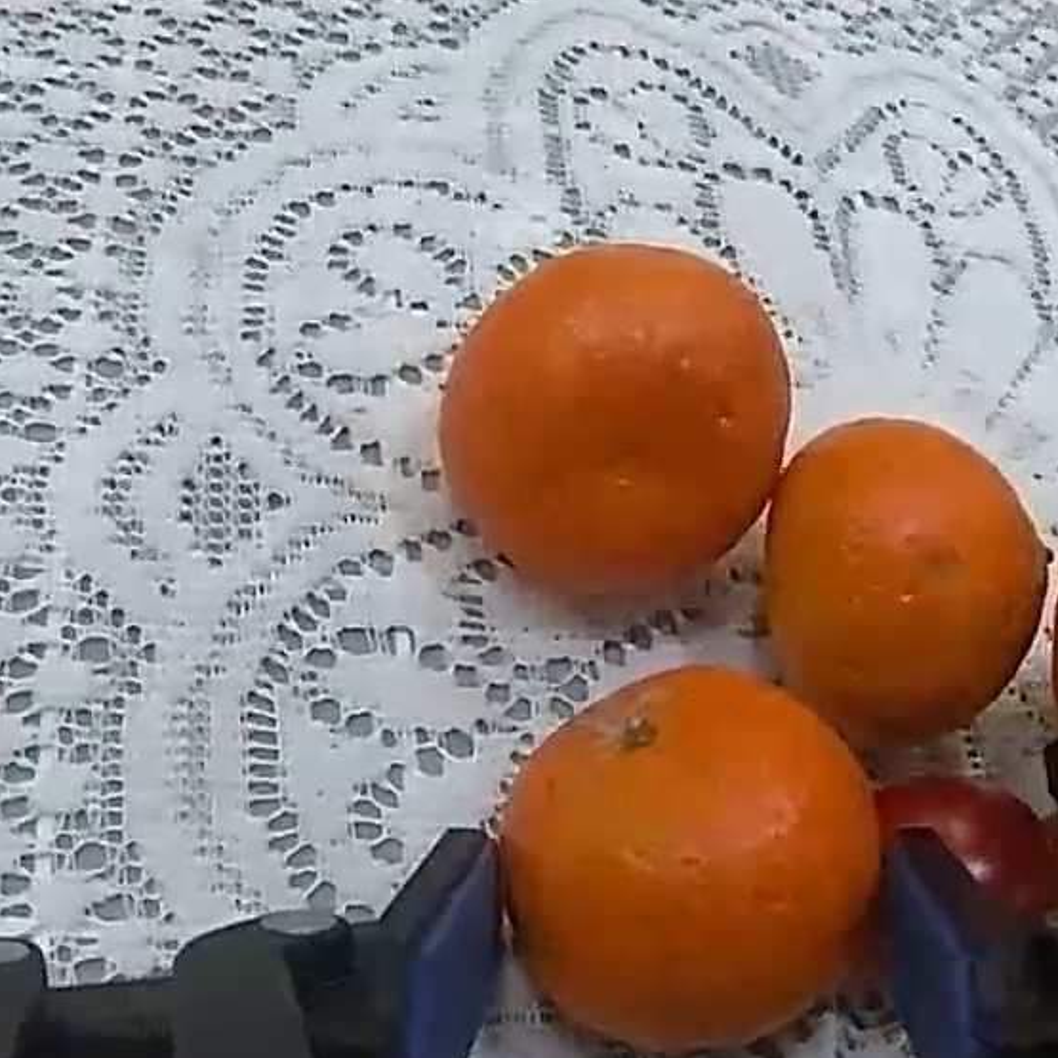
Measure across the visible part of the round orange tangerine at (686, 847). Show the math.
Actual span ≈ 4.2 cm
Edge pixels: (612, 692), (775, 1035)
Apparent span = √((775 - 612)² + (1035 - 692)²) = 380 px
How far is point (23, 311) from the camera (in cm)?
19.0
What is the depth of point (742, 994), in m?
0.144
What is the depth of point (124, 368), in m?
0.193
